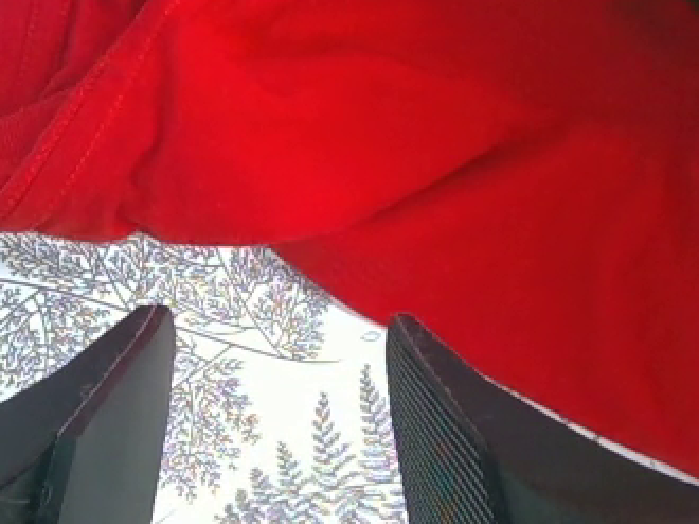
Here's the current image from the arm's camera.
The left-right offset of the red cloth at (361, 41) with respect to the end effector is 2.5 cm right.
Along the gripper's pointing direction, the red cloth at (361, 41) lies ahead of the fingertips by 12.2 cm.
